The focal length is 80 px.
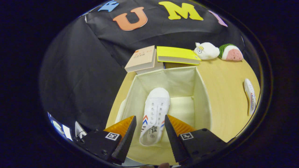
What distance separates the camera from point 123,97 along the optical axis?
1.424ft

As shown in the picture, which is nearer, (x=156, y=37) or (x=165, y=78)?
(x=165, y=78)

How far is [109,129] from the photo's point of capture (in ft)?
0.268

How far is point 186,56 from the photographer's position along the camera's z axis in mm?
372

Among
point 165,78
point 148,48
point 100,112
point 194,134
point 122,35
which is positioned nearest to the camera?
point 194,134

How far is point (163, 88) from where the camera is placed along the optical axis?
0.258m

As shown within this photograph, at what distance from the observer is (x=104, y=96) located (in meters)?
0.707

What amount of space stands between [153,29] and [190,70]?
2.001 ft

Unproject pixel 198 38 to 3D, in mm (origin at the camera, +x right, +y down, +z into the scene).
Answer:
(433, -497, 443)

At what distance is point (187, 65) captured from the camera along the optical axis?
1.384ft

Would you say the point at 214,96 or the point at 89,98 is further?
the point at 89,98

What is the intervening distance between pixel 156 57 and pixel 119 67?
0.620 m

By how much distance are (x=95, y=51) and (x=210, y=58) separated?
1.047 m

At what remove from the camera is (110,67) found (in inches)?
29.67

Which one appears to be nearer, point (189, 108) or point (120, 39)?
point (189, 108)

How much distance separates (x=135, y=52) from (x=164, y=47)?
226mm

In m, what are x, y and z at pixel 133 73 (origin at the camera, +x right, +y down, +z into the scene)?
(-0.149, -0.113, 0.582)

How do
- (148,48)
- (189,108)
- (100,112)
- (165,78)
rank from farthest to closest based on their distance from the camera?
(100,112)
(148,48)
(189,108)
(165,78)

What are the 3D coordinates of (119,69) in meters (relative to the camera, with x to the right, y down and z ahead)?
(-0.401, -0.238, 0.865)

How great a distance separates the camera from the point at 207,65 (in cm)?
36.8

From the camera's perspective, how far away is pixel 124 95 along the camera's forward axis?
441mm

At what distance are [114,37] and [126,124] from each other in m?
0.873

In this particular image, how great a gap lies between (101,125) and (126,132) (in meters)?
0.913
